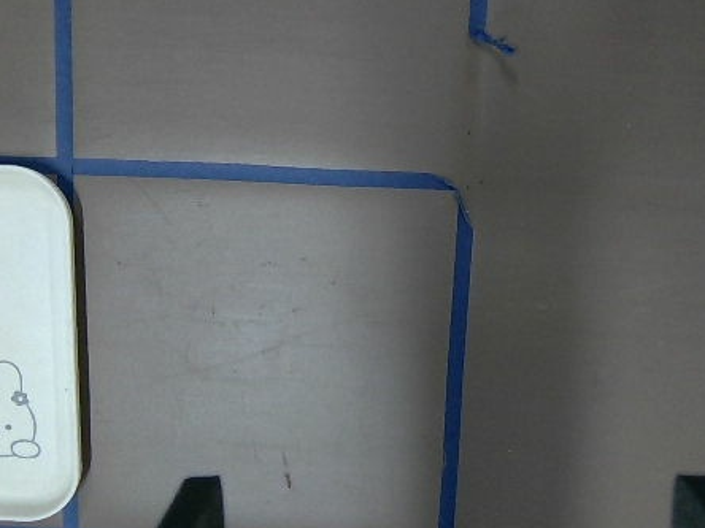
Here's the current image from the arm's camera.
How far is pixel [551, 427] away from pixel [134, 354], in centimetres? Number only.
26.4
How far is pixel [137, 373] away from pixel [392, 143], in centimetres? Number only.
21.3
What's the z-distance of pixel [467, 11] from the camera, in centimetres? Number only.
41.6
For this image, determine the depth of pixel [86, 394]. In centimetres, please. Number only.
47.4
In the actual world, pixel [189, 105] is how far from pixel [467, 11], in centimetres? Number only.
17.1
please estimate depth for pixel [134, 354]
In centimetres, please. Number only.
46.8
